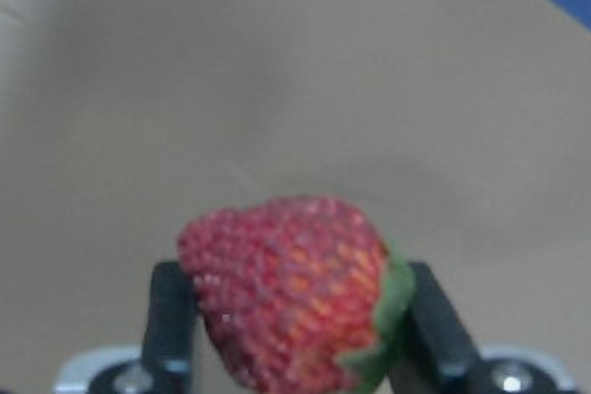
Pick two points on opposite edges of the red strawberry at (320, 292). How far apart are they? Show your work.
Actual size ≈ 3.2 cm
Edges: (212, 337), (399, 261)
Apparent size = √((399 − 212)² + (337 − 261)²) = 202 px
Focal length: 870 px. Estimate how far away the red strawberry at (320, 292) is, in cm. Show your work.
Depth = focal length × actual size / apparent size = 870 × 3.2 / 202 = 13.8 cm
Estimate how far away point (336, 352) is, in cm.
13.2
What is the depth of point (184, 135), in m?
0.191
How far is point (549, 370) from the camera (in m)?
0.125
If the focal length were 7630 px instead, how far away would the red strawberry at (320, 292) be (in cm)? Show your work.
Depth = focal length × actual size / apparent size = 7630 × 3.2 / 202 = 120.9 cm
